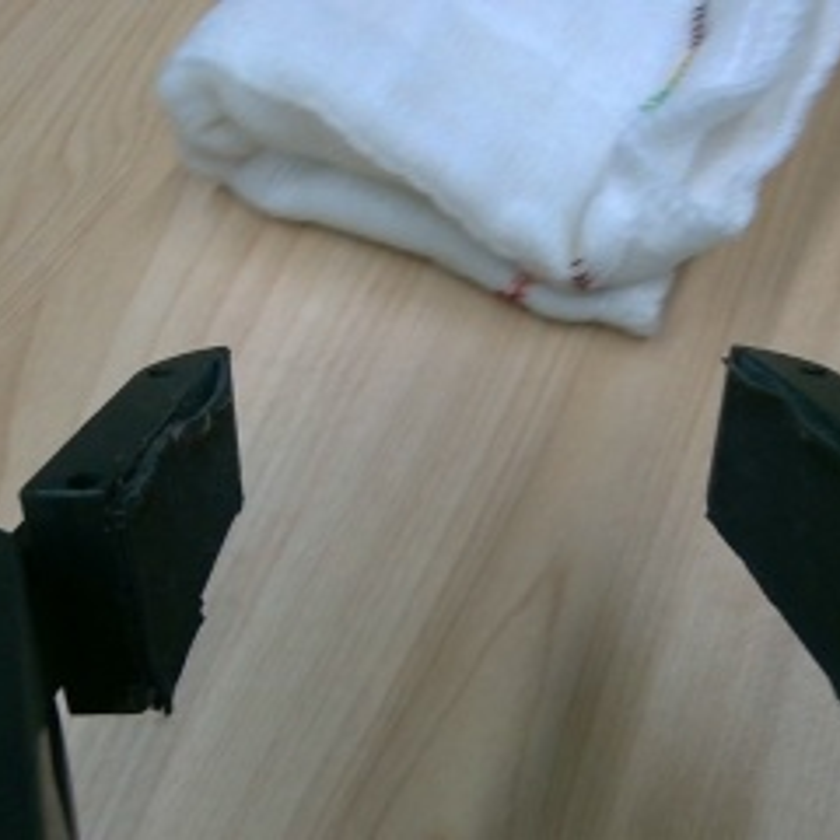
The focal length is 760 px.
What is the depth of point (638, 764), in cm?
12.5
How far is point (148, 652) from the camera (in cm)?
7.4
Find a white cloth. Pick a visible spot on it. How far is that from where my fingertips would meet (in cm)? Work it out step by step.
Where the fingertips would meet: pixel (460, 387), depth ≈ 10.8 cm
White cloth: pixel (537, 138), depth ≈ 15.5 cm
Forward = object depth - fingertip depth = 15.5 - 10.8 = 4.7 cm
Right of the fingertips ≈ 1.8 cm
Down from the fingertips ≈ -5.3 cm
Distance = √(forward² + right² + down²) = √(4.7² + 1.8² + (-5.3)²) = 7.3 cm
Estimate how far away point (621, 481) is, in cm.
14.6
